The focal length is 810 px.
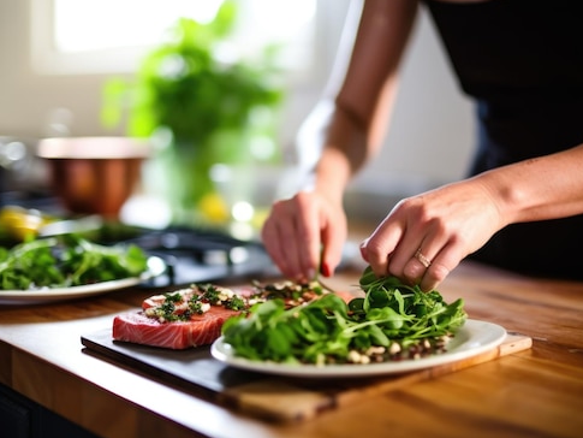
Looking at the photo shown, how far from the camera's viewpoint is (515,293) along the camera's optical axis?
1222 mm

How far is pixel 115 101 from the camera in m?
2.35

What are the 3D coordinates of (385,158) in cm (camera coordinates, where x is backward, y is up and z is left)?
(-226, 17, -26)

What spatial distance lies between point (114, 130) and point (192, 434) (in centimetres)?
253

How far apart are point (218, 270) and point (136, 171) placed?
2.87ft

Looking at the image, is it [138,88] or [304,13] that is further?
[304,13]

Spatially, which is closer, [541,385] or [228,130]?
[541,385]

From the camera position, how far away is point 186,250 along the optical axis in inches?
58.4

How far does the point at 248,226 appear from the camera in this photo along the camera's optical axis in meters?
2.03

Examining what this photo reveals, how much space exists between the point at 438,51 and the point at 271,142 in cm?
49

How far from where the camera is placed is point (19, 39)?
355 cm

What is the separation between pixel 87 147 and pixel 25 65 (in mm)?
1249

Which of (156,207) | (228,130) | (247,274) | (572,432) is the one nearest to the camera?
(572,432)

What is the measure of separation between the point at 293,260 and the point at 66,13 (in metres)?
2.75

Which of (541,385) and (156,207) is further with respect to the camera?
(156,207)

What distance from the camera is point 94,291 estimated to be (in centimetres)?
110

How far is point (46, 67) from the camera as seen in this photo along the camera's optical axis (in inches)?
137

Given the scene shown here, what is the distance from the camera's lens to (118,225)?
5.53 feet

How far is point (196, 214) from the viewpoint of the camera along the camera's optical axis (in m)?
2.08

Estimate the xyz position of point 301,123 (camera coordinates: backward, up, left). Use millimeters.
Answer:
(-2453, 290, -29)

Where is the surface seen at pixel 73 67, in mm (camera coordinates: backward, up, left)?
(-3332, 624, 900)

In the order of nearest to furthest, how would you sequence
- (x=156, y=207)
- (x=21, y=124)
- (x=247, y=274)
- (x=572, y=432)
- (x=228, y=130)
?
(x=572, y=432), (x=247, y=274), (x=228, y=130), (x=156, y=207), (x=21, y=124)

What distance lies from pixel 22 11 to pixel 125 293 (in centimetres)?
272
